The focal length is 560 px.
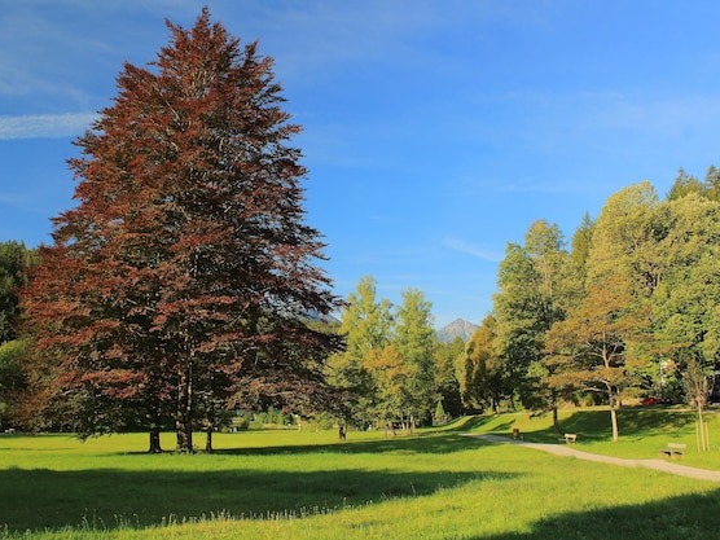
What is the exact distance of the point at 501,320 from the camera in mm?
47720

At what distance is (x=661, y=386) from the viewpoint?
153 feet

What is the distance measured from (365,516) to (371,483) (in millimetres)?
6121

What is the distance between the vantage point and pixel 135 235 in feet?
80.5

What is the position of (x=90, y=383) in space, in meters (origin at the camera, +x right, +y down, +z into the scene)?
(-12.33, 5.20, 25.61)

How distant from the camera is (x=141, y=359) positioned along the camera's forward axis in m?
26.0

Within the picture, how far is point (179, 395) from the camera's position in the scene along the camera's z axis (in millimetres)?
26639

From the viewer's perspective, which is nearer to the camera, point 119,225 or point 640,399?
point 119,225

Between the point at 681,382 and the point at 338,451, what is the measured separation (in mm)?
32923

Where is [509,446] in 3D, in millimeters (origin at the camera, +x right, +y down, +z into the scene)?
(8585, 10116, 32219)

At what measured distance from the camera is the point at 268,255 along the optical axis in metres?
27.4

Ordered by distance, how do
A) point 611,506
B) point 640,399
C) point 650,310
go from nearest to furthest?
point 611,506, point 650,310, point 640,399

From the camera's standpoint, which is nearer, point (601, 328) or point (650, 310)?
point (601, 328)

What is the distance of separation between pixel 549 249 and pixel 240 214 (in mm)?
31684

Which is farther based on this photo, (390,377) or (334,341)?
(390,377)

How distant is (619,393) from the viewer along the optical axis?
145 feet

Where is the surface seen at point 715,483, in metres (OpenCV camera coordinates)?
(8.63, 5.19, 13.63)

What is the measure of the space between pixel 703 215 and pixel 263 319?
138 feet

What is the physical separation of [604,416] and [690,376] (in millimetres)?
17460

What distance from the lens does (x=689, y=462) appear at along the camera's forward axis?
70.8 feet

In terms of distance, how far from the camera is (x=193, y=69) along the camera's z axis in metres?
27.9

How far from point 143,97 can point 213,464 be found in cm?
1756

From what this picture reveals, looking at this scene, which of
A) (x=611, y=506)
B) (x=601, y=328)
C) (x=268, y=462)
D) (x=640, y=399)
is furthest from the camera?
(x=640, y=399)
